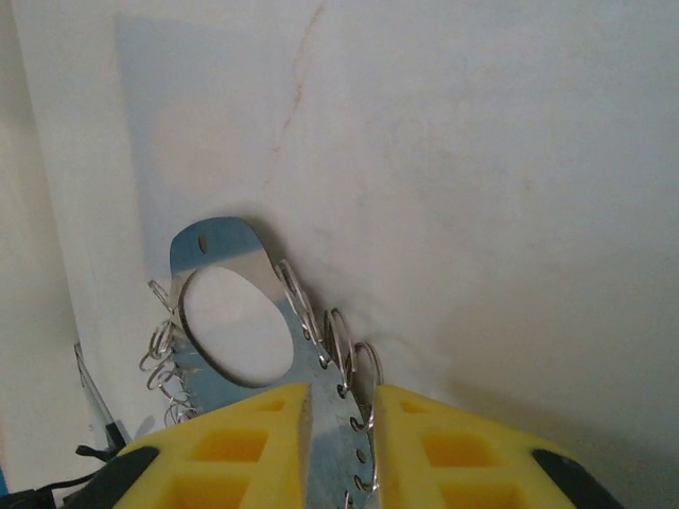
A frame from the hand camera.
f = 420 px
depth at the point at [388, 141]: 93 millimetres
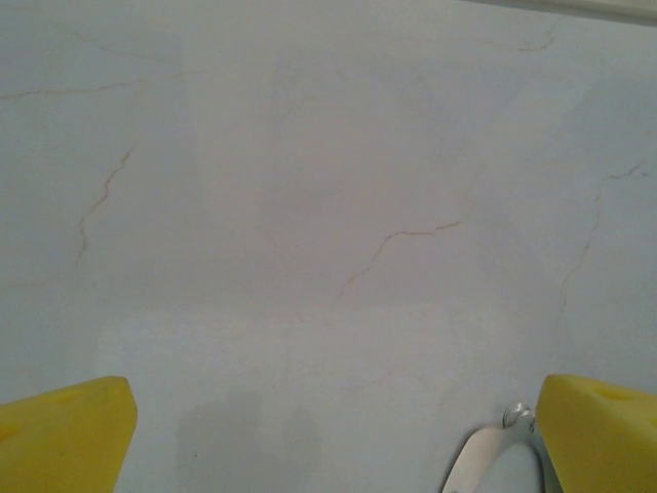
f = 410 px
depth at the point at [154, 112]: 319 millimetres
